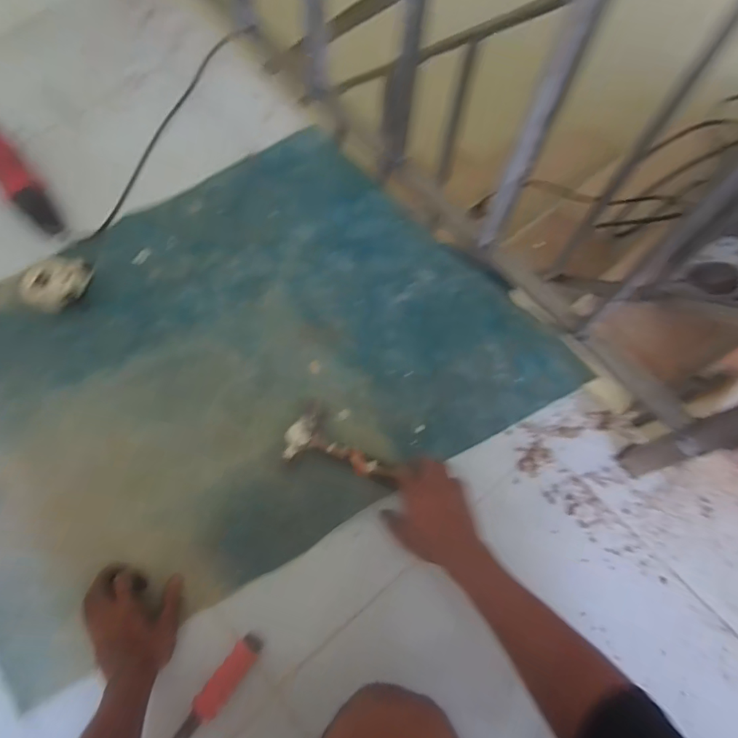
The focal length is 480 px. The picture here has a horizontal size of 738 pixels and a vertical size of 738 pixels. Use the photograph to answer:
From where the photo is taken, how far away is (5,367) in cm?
74.3

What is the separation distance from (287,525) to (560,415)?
1.426 ft

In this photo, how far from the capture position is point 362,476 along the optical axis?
67.9 cm

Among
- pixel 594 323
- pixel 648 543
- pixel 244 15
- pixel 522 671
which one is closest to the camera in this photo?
pixel 522 671

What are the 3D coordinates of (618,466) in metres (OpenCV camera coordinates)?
(0.361, 0.143, 0.694)

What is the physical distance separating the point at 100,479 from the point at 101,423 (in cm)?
8.3

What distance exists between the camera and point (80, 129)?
93.8 centimetres

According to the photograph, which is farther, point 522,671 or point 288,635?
point 288,635

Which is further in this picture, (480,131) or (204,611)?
(480,131)

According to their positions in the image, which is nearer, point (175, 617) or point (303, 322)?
point (175, 617)

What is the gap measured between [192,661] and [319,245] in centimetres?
63.5

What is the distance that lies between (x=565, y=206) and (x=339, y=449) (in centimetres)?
87.6

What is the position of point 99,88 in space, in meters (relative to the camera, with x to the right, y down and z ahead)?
(-0.528, -0.547, 0.981)

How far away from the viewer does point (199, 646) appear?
60.6 cm

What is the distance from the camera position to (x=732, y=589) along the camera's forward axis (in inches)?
25.40

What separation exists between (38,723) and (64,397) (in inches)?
16.75

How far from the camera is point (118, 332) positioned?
2.519 feet

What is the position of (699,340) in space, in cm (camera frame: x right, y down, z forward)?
(57.6, -4.8, 85.0)

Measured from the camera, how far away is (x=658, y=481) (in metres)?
0.70

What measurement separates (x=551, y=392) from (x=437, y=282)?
248 mm

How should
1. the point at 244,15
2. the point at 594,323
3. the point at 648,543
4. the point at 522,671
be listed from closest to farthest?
the point at 522,671
the point at 594,323
the point at 648,543
the point at 244,15

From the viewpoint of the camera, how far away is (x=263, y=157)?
2.884ft

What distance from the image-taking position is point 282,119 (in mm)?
909
